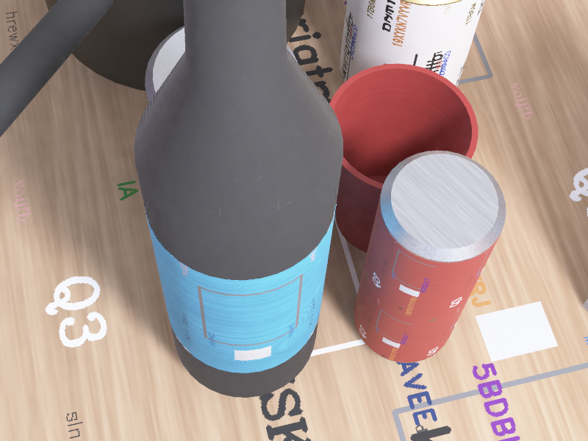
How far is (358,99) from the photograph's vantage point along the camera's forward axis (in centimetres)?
49.8

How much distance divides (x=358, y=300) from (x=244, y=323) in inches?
4.13

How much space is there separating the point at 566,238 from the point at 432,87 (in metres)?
0.129

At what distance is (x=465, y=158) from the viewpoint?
1.371 ft

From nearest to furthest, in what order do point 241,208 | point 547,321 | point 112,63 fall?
point 241,208
point 547,321
point 112,63

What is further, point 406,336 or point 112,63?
point 112,63

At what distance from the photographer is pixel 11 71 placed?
18.10 inches

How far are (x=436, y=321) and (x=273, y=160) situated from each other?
172mm

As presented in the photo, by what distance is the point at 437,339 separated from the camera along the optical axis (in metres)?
0.488

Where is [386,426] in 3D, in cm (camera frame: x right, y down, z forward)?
(4.7, 10.5, 49.9)

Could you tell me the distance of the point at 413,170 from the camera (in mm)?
413

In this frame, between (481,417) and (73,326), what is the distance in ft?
0.716

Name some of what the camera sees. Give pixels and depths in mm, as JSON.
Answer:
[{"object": "cup", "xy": [392, 132], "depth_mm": 529}]

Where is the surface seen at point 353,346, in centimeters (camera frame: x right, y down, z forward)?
(3.1, 6.7, 51.8)

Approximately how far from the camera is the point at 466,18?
512 mm

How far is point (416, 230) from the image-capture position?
400mm

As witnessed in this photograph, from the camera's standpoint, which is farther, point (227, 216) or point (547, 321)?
point (547, 321)

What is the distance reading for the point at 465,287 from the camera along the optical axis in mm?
432
